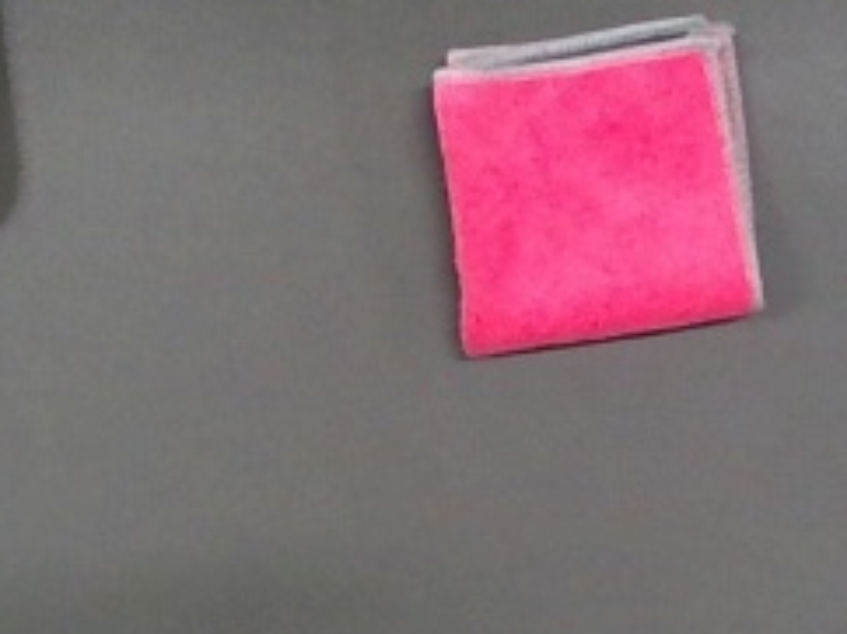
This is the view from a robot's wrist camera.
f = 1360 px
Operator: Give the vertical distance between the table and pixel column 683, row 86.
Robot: 0.7 inches.
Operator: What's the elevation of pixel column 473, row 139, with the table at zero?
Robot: 0.8 inches.
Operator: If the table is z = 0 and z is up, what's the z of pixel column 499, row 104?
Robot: 0.7 inches.
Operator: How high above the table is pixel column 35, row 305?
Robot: 0.0 inches.
